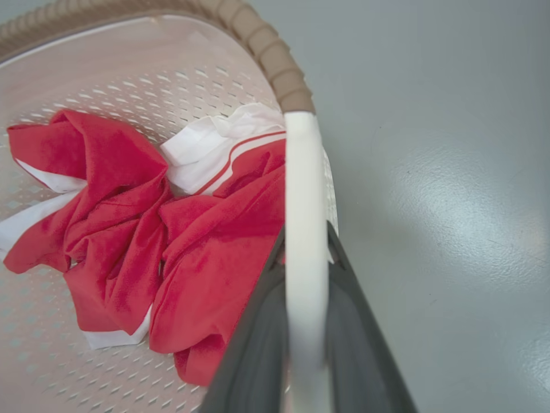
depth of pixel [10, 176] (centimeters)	22.0
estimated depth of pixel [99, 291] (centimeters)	21.5
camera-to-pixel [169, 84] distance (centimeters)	17.4
